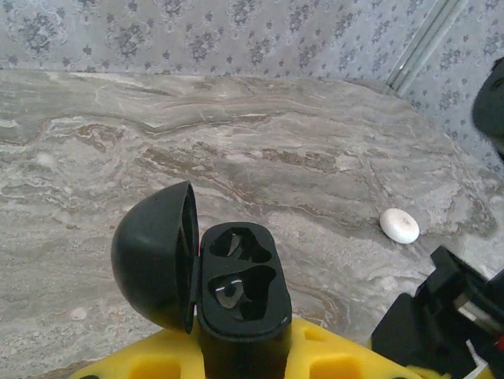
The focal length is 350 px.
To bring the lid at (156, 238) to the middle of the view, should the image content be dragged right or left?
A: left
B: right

B

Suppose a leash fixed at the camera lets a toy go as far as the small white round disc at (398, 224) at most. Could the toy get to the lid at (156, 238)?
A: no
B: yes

B

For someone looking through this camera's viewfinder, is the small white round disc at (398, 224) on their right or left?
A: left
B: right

B

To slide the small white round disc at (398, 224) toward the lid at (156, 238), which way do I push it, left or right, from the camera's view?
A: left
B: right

A

